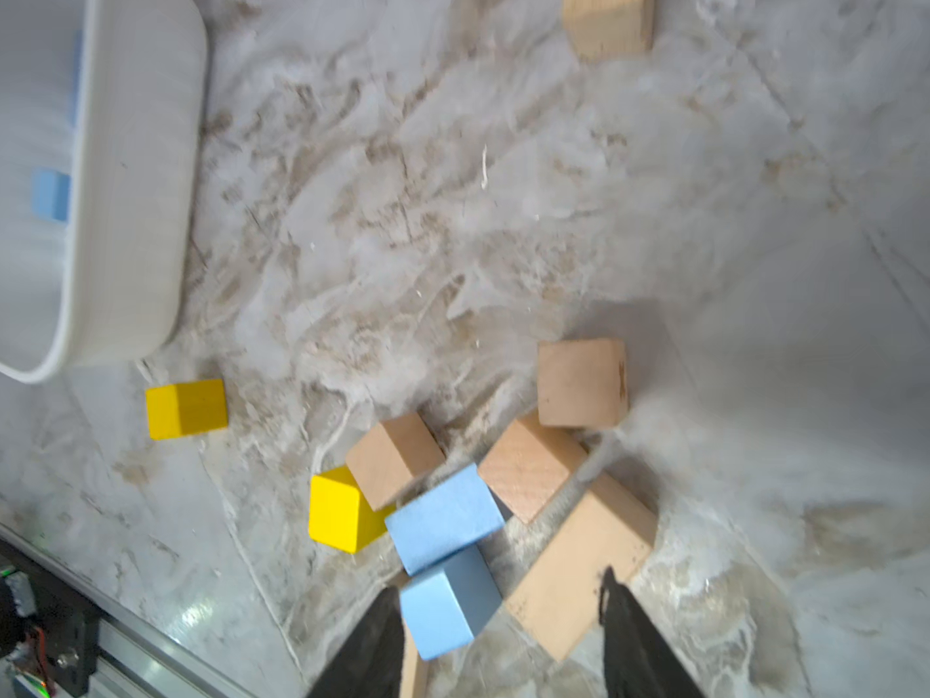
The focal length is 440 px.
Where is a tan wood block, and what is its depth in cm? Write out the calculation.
Pixel: (528, 465)
Edges: (499, 437), (559, 490)
Size in pixels = √((559 - 499)² + (490 - 437)²) = 80 px
Actual size ≈ 3.0 cm
Depth = focal length × actual size / size in pixels = 440 × 3.0 / 80 = 16.5 cm
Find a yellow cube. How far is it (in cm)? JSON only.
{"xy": [183, 408], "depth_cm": 25.8}
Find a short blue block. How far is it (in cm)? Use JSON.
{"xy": [450, 599], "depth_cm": 18.6}
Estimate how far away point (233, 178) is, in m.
0.27
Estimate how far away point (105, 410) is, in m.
0.34
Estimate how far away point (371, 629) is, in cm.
8.0
